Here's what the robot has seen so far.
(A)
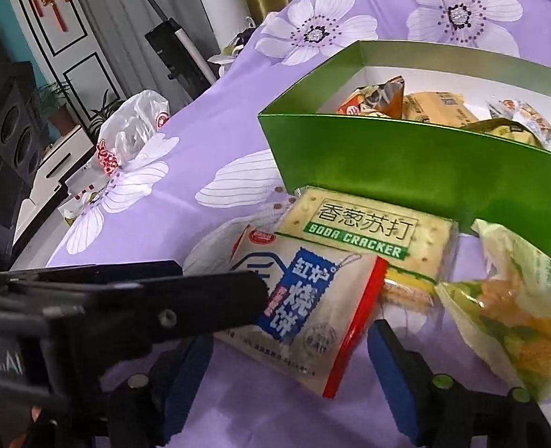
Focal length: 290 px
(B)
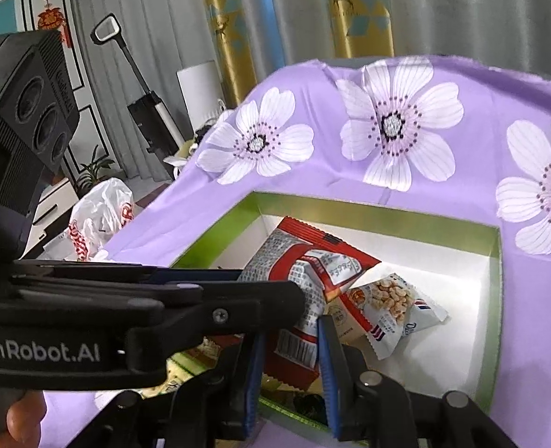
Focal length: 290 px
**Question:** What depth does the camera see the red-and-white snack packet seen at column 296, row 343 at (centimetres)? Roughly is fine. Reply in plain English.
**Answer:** 11cm.

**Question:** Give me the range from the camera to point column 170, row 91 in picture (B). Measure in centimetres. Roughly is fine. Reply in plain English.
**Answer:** It's roughly 137cm from the lens.

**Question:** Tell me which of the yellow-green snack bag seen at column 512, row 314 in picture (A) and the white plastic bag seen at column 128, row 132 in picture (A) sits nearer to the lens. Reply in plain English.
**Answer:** The yellow-green snack bag is nearer.

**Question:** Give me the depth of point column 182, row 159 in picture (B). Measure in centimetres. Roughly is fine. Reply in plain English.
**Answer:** Estimated at 69cm.

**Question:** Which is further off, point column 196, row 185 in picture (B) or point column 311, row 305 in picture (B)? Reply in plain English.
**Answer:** I'd go with point column 196, row 185 in picture (B).

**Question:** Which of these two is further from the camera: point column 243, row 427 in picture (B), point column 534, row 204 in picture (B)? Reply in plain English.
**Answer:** Point column 534, row 204 in picture (B), it's more distant.

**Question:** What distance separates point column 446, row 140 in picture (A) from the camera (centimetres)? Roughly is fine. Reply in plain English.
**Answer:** Close to 12cm.

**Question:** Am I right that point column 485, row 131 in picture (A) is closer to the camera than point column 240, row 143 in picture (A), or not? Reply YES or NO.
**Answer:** YES.

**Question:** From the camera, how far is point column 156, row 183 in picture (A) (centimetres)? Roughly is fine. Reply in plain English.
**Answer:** Estimated at 30cm.

